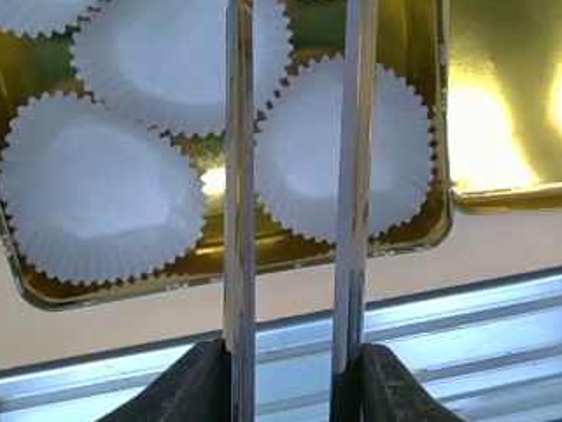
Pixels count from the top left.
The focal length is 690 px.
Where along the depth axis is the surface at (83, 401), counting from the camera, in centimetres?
33.4 centimetres
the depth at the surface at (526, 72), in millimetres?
309 millimetres
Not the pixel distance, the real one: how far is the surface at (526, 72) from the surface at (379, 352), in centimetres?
21.9 centimetres
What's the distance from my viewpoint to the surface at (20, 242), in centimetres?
26.9 centimetres
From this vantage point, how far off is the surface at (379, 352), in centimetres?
13.2 centimetres
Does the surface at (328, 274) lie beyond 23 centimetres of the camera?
yes
